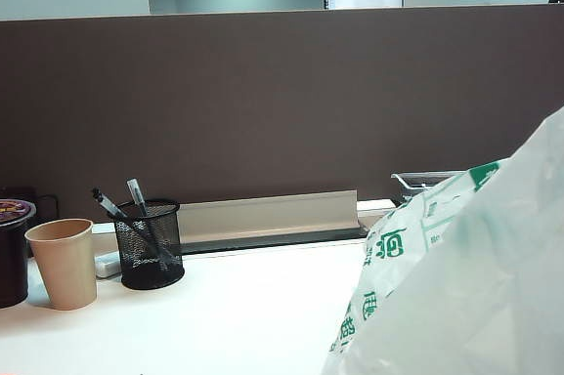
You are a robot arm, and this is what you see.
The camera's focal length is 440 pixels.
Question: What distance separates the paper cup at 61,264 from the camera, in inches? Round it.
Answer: It's 20 inches away.

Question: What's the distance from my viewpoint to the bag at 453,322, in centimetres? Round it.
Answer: That's 24 centimetres.

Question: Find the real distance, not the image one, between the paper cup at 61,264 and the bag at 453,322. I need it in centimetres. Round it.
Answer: Just about 42 centimetres.

